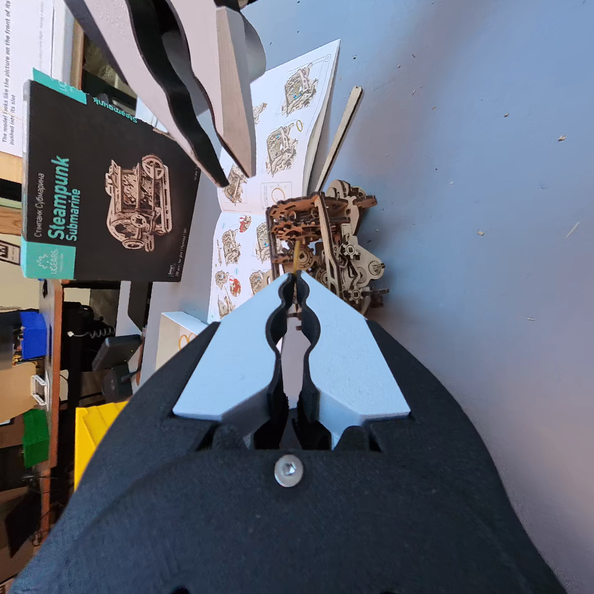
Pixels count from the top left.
- Could you work out the distance between the spot at pixel 336,151 and the grey tabletop seen at 482,289 in cm?
- Approximately 16.1 cm.
- Next, the distance between the spot at pixel 378,67 and the open instruction booklet seen at 282,135. Give it in cm.
- It's about 9.4 cm.
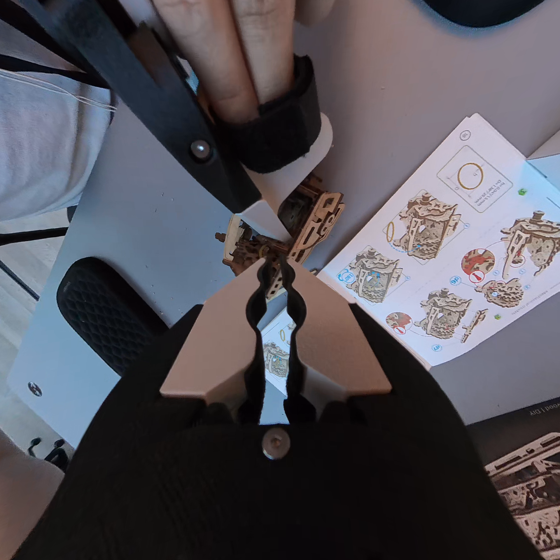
- Could you work out the distance between the instruction sheet seen at 454,242 and the spot at pixel 401,349 in cm?
- Approximately 15.5 cm.
- Next, the distance between the spot at pixel 422,212 and the spot at pixel 250,331. Give it in cm.
- It's about 17.4 cm.
